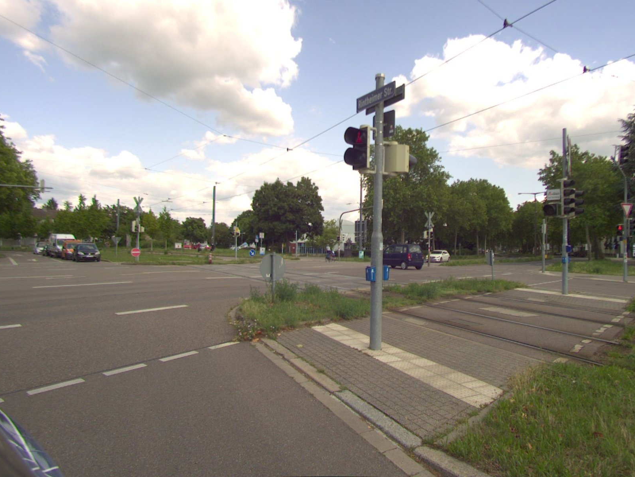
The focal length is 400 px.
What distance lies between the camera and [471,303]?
10254mm

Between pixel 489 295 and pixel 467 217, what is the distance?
55746 mm

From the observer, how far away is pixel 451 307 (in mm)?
9541

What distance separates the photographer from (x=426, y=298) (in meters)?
10.5

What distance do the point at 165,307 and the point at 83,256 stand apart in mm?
29696

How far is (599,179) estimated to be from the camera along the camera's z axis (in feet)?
127

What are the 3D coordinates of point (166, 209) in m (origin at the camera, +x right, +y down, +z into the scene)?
(-21.13, -3.94, 56.29)

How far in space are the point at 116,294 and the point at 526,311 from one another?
10.7m

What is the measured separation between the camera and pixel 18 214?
64130 mm

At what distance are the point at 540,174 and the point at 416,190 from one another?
1449 centimetres

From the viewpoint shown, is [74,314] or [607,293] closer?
[74,314]

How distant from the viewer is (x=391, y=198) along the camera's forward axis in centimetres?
5022

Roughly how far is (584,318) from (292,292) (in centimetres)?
623

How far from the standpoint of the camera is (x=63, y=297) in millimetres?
10661

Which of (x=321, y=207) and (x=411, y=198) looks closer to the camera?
(x=411, y=198)

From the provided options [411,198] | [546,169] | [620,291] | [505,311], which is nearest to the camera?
[505,311]

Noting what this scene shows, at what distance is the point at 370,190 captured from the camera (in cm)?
5594

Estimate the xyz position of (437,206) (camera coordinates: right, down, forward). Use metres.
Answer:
(15.68, -4.00, 51.22)

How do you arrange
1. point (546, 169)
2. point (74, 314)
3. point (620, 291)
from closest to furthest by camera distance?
point (74, 314)
point (620, 291)
point (546, 169)

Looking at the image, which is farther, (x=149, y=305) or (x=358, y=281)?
(x=358, y=281)

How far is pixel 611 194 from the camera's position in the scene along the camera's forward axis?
148 feet

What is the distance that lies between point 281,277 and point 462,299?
5525mm

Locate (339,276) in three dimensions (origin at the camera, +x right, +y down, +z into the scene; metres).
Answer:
(1.14, 1.90, 20.43)
